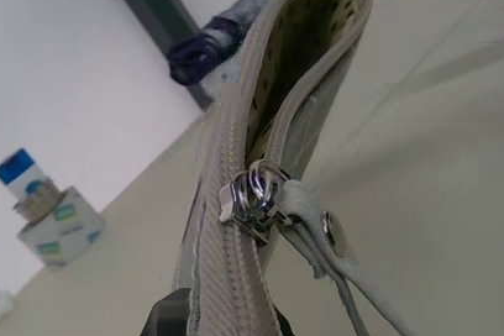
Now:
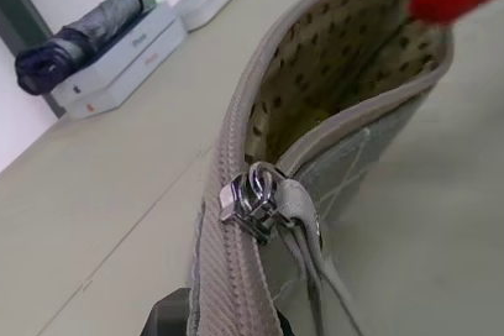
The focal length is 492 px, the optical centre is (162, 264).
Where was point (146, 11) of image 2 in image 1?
out of view
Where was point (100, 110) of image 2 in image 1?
hidden
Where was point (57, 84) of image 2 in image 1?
[207, 73]
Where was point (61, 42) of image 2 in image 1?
[211, 32]
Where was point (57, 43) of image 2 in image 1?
[207, 33]
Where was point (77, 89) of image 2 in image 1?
[225, 76]
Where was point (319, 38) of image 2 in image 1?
moved
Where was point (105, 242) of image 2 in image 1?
hidden
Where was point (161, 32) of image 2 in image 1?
hidden
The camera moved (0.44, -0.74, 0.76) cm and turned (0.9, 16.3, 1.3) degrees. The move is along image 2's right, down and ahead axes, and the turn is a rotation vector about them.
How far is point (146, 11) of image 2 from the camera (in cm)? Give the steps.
In image 1: out of view, so can't triangulate
Depth by eye ≈ 65.5 cm
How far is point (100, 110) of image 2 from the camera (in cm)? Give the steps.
In image 1: hidden, so can't triangulate
Depth by eye ≈ 59.4 cm
